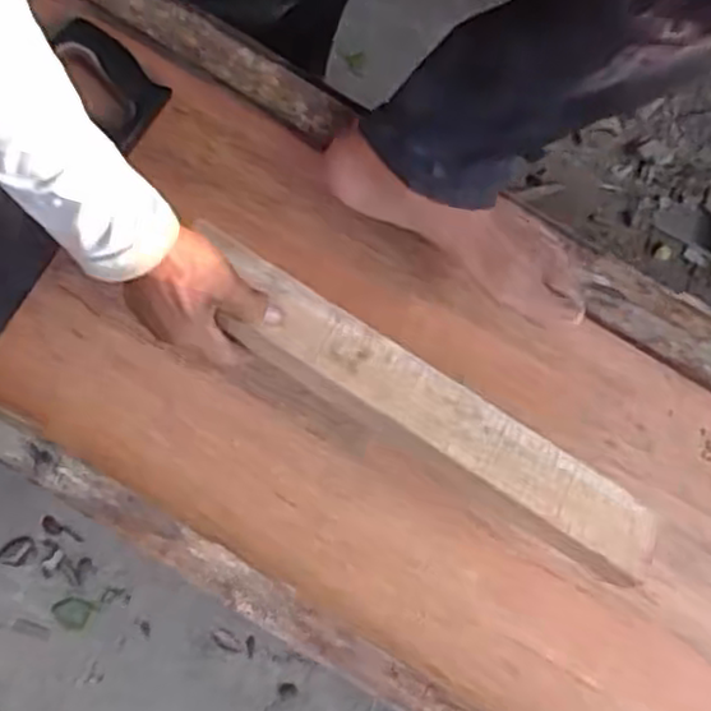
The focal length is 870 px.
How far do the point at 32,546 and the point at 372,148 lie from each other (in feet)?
2.634

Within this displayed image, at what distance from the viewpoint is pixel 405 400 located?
655mm

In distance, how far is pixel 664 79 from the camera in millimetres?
553

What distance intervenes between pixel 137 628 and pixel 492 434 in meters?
0.716

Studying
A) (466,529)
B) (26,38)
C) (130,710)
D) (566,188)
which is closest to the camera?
(26,38)

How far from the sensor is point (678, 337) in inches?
30.47

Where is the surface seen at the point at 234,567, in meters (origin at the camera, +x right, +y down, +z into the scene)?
(-0.096, 0.166, 0.694)

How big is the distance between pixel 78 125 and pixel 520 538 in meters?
0.494

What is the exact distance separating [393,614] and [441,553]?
0.213 ft

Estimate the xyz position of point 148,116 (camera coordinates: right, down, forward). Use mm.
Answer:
(-186, -215, 756)

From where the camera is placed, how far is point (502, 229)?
69.6 centimetres

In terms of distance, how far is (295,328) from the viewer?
2.125 ft

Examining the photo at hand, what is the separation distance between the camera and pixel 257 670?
119.5 centimetres

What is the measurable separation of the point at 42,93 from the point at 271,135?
30.6 centimetres

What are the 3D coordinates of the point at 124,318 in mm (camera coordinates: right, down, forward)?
(-199, -32, 734)

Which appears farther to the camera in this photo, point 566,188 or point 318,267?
point 566,188

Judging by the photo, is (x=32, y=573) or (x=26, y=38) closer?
(x=26, y=38)

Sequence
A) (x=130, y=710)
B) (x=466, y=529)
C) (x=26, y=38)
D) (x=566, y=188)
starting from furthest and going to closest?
(x=566, y=188), (x=130, y=710), (x=466, y=529), (x=26, y=38)

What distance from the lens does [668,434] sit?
0.806 m

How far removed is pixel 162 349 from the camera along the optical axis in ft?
2.444

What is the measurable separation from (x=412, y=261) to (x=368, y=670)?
0.337m

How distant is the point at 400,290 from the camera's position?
0.764 meters

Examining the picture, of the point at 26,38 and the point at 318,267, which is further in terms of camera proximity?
the point at 318,267
